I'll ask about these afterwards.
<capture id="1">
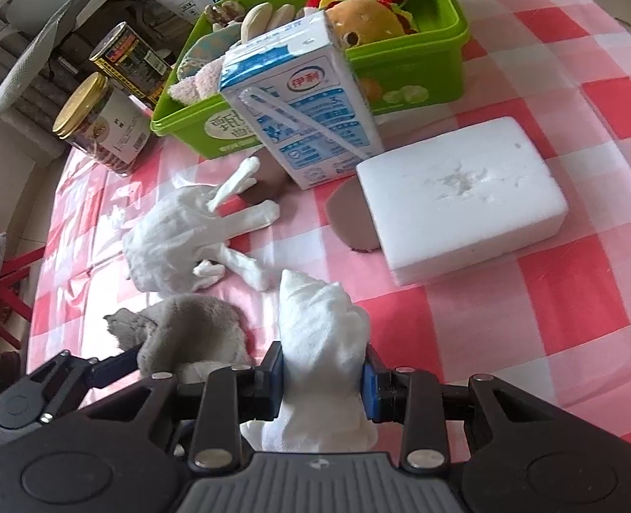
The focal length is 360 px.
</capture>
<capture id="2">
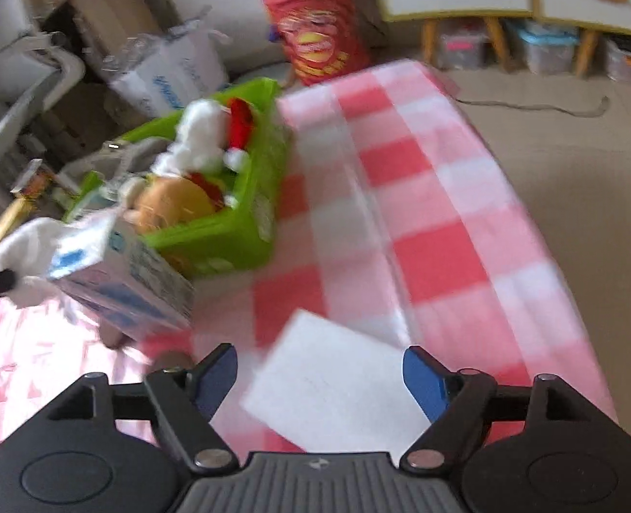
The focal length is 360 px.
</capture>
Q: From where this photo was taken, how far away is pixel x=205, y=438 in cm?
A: 6.1 cm.
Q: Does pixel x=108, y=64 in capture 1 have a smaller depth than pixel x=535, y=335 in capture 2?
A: No.
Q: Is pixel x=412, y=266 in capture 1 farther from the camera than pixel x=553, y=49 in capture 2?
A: No.
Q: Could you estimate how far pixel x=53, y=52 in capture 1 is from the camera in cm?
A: 73.3 cm.
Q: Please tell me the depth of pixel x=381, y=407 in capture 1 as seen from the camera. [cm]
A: 9.3 cm.
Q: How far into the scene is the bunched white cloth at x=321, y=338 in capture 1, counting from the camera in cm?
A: 11.8 cm.
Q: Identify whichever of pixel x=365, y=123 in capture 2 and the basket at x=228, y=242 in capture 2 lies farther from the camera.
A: Pixel x=365, y=123 in capture 2.
